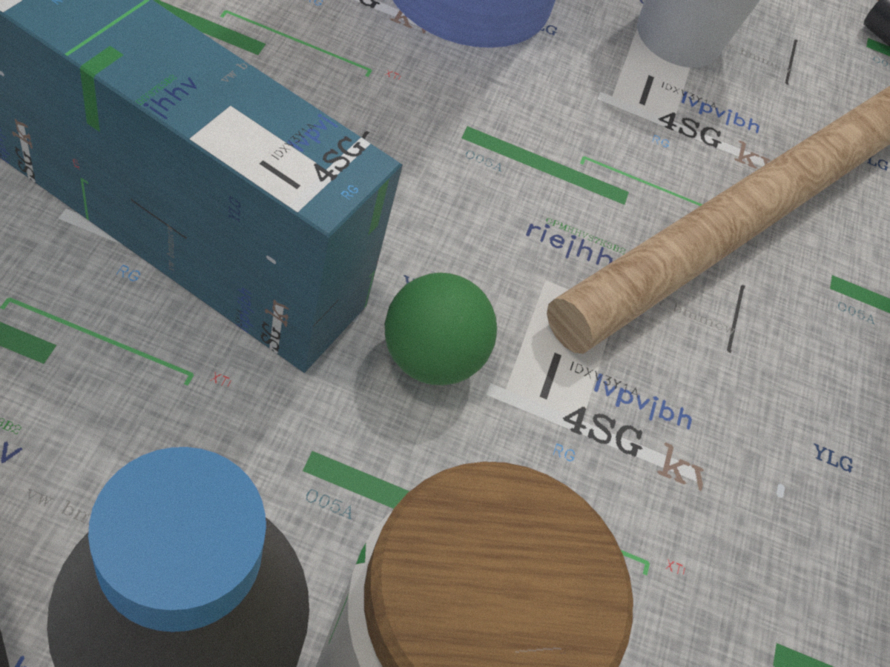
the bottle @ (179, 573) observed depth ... 17.4 centimetres
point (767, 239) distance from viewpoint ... 47.0 centimetres
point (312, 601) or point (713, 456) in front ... point (312, 601)
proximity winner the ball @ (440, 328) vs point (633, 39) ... the ball @ (440, 328)
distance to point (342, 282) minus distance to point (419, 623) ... 14.5 centimetres
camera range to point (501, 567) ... 22.0 centimetres
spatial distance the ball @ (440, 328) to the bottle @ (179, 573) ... 19.6 centimetres
